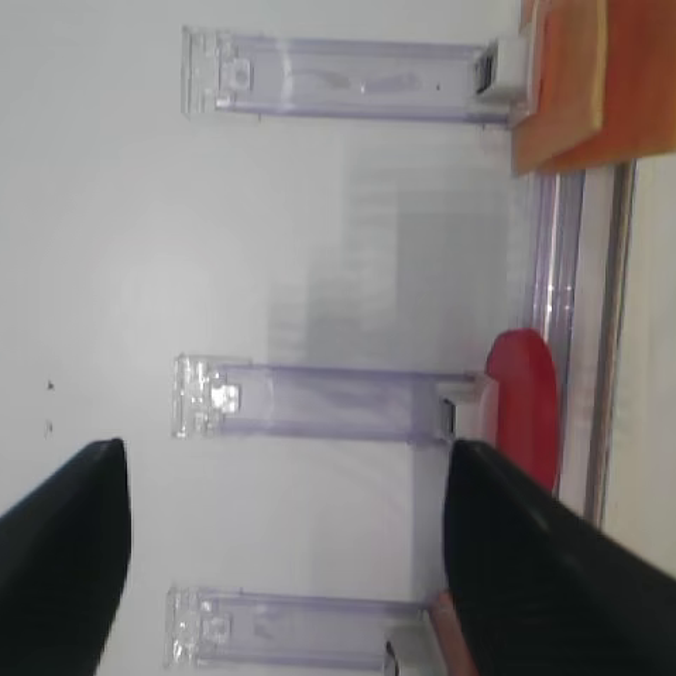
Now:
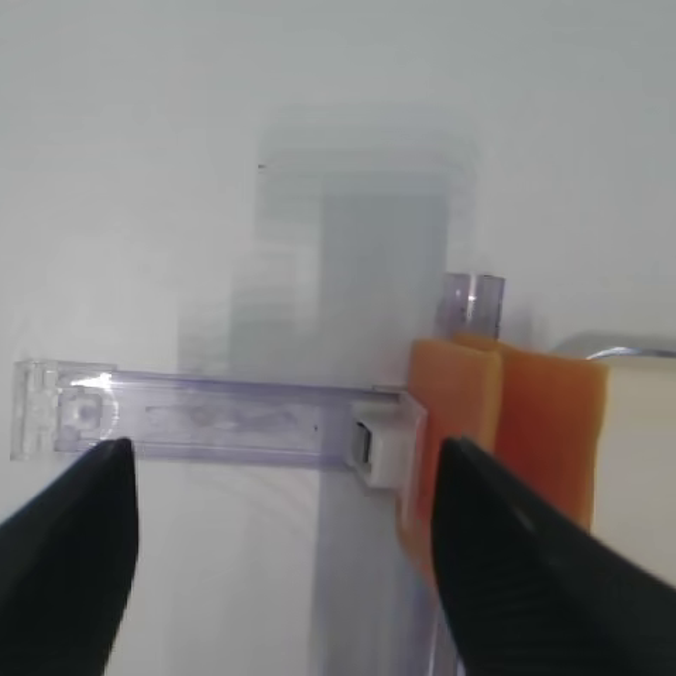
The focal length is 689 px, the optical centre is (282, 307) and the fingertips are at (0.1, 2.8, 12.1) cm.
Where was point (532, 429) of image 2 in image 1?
out of view
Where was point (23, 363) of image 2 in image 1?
[188, 28]
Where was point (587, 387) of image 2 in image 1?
out of view
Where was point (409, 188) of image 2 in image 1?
out of view
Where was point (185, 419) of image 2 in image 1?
[322, 83]
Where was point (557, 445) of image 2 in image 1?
out of view
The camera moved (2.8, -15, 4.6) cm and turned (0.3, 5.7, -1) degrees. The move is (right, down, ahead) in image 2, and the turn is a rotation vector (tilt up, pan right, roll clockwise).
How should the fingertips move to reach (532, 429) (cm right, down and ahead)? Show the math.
Same point in image 1: out of view, so can't triangulate
Depth: about 21.8 cm
Right of the camera = (x - centre x) * depth / focal length = (532 - 282) * 21.8 / 689 = 7.9 cm
Down from the camera = (y - centre y) * depth / focal length = (429 - 307) * 21.8 / 689 = 3.9 cm
Offset = (right, down, depth) - fingertips = (7.9, 3.9, 21.8) - (0.1, 2.8, 12.1) = (7.8, 1.1, 9.7) cm
Between the fingers? no
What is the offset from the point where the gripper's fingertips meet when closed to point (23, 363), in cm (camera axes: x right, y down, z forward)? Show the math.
Same point in image 1: (188, 28)
Lens distortion: small
Corrected for the turn = (188, 28) rotated by (-0.3, -5.7, 1) degrees = (122, 25)
Disparity in y = 25 - 363 = -338 px
Pixels from centre = 25 - 307 = -282 px
Depth = (focal length * move down - pixels from centre * move ahead) / disparity = (689 * (-15) - (-282) * 4.6) / (-338) = (-10335 - (-1297.2)) / (-338) = -9037.8 / (-338) = 26.7 cm
Right of the camera = (x - centre x) * depth / focal length = (23 - 282) * 26.7 / 689 = -10.0 cm
Down from the camera = (y - centre y) * depth / focal length = (363 - 307) * 26.7 / 689 = 2.2 cm
Offset = (right, down, depth) - fingertips = (-10.0, 2.2, 26.7) - (0.1, 2.8, 12.1) = (-10.1, -0.6, 14.6) cm
Between the fingers? no
